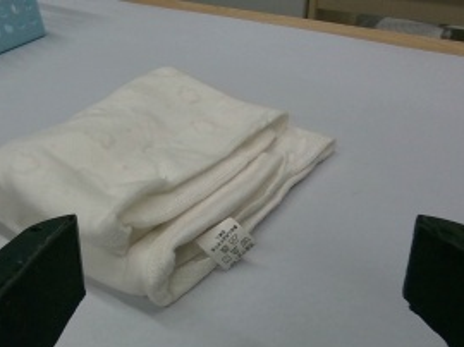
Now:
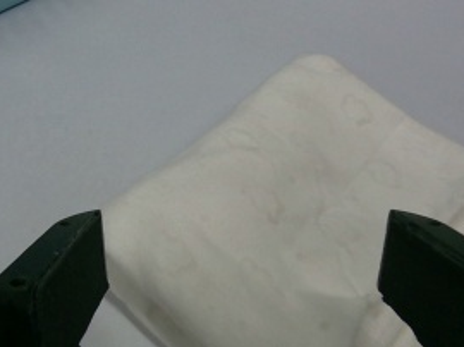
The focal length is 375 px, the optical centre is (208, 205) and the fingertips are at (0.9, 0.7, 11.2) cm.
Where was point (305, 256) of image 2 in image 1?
[129, 167]
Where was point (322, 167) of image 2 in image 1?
[155, 124]
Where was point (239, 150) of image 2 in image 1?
[90, 116]
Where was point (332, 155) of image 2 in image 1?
[165, 119]
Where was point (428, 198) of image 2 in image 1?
[232, 135]
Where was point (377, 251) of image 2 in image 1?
[188, 163]
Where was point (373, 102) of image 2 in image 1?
[202, 89]
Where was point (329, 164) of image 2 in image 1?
[161, 123]
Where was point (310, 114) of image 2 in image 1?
[151, 97]
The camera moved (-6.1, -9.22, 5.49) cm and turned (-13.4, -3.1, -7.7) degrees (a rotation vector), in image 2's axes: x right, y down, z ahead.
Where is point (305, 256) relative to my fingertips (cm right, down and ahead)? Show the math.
Same point in image 1: (129, 167)
Lens distortion: small
With the camera's turn undone = (129, 167) rotated by (13.4, 3.1, 7.7) degrees = (158, 66)
Disparity in y = 66 - 256 = -190 px
Pixels from centre = 66 - 205 = -139 px
Depth = (focal length * move down - pixels from centre * move ahead) / disparity = (375 * (-9.22) - (-139) * 5.49) / (-190) = (-3457.5 - (-763.11)) / (-190) = -2694.39 / (-190) = 14.2 cm
Right of the camera = (x - centre x) * depth / focal length = (305 - 208) * 14.2 / 375 = 3.7 cm
Down from the camera = (y - centre y) * depth / focal length = (256 - 205) * 14.2 / 375 = 1.9 cm
From the fingertips = (right, down, depth) - fingertips = (3.7, 1.9, 14.2) - (0.9, 0.7, 11.2) = (2.8, 1.2, 3.0) cm
Would the fingertips close on that exact spot? no
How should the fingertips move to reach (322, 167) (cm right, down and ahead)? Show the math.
Same point in image 1: (155, 124)
Lens distortion: small
With the camera's turn undone = (155, 124) rotated by (13.4, 3.1, 7.7) degrees = (190, 21)
Disparity in y = 21 - 167 = -146 px
Pixels from centre = 21 - 205 = -184 px
Depth = (focal length * move down - pixels from centre * move ahead) / disparity = (375 * (-9.22) - (-184) * 5.49) / (-146) = (-3457.5 - (-1010.16)) / (-146) = -2447.34 / (-146) = 16.8 cm
Right of the camera = (x - centre x) * depth / focal length = (322 - 208) * 16.8 / 375 = 5.1 cm
Down from the camera = (y - centre y) * depth / focal length = (167 - 205) * 16.8 / 375 = -1.7 cm
From the fingertips = (right, down, depth) - fingertips = (5.1, -1.7, 16.8) - (0.9, 0.7, 11.2) = (4.2, -2.4, 5.6) cm
Would the fingertips close on that exact spot? no
